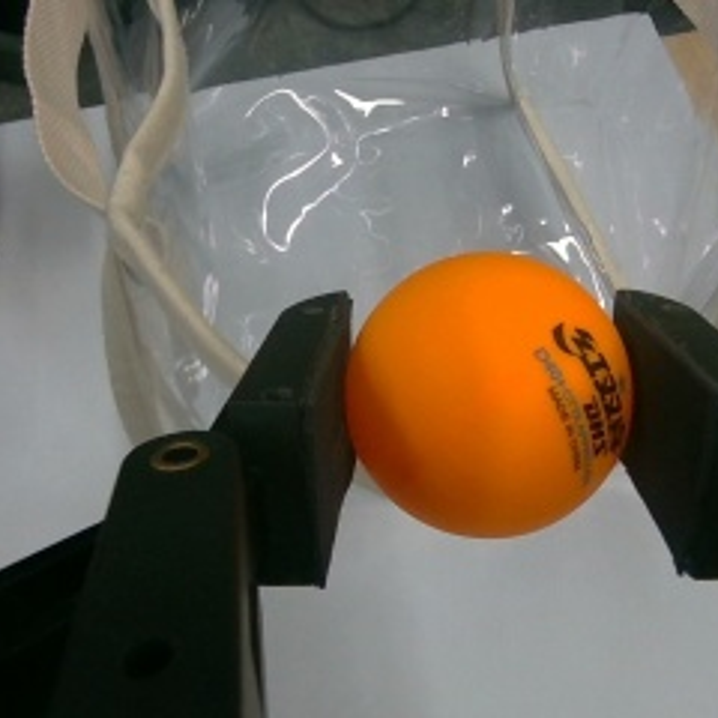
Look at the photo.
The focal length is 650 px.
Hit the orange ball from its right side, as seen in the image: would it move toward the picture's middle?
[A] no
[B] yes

B

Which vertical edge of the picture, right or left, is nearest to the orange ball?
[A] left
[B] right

B

